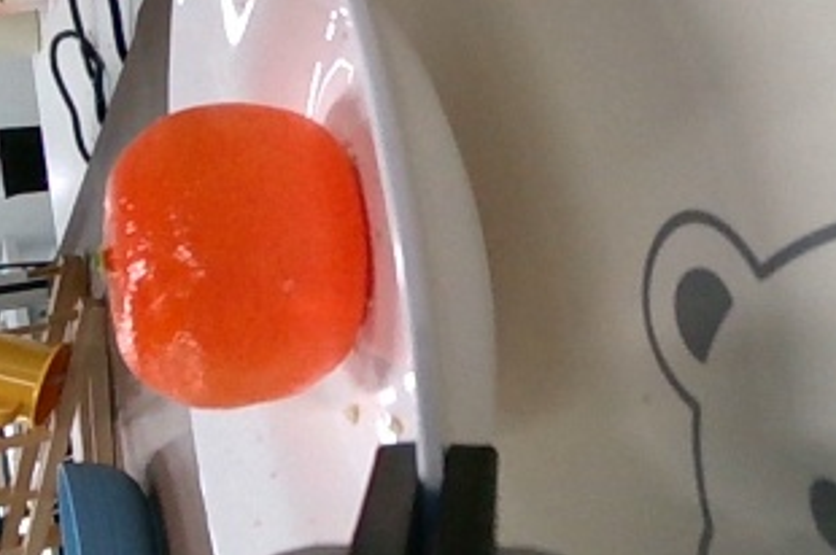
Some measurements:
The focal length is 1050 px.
Operator: Can you estimate how wide the orange at 238,268 actually is? Round it.
Robot: ~6 cm
Operator: At what distance from the camera does the orange at 238,268 appear? Round it.
Robot: ~23 cm
